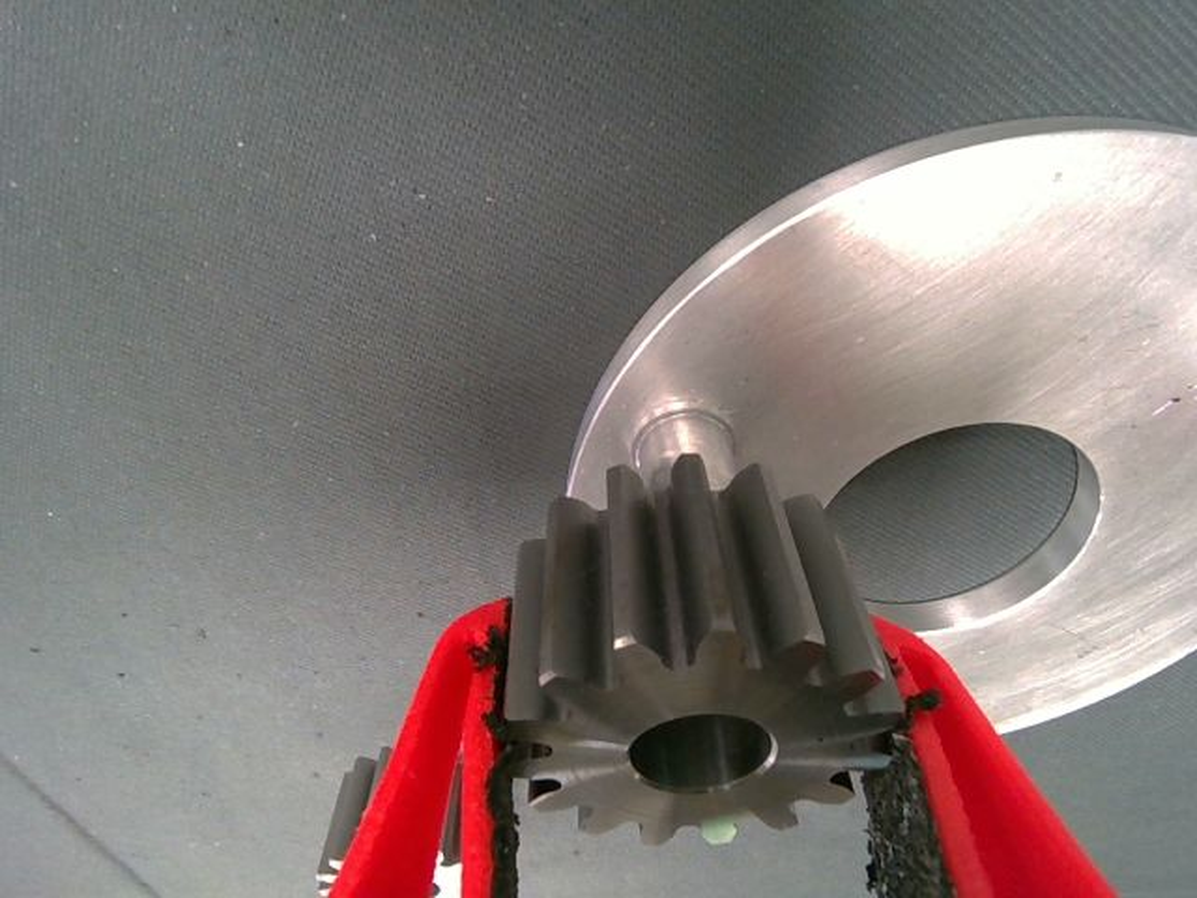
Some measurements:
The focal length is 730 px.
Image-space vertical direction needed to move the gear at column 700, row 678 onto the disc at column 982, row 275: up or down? up
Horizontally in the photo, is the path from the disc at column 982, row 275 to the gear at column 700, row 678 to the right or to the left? left
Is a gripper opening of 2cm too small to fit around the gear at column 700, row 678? Yes
